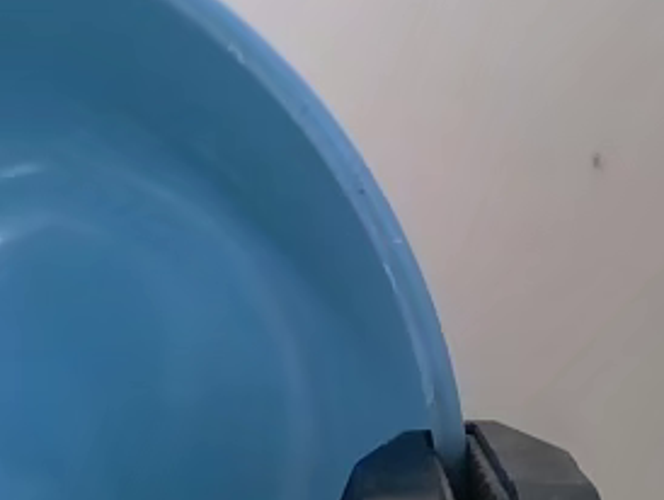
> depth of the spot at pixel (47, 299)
roughly 13.8 cm
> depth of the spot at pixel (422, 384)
roughly 9.4 cm
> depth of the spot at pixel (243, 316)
roughly 12.8 cm
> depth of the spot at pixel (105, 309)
roughly 13.6 cm
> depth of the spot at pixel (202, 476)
roughly 13.5 cm
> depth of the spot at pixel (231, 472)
roughly 13.3 cm
